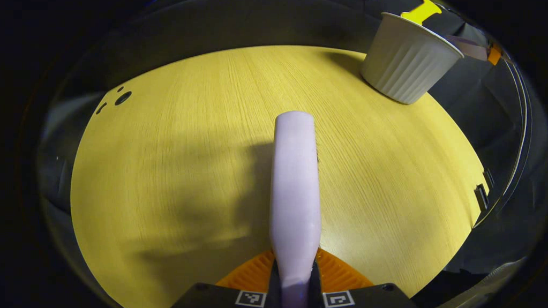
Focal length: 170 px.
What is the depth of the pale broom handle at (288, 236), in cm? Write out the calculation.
Real size ≈ 3.0 cm
Edges: (270, 236), (320, 236)
Size in pixels = 320 - 270 = 50 px
Distance = focal length · real size / size in pixels = 170 · 3.0 / 50 = 10.2 cm
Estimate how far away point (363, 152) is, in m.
0.218
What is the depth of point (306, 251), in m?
0.091
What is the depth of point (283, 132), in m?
0.124
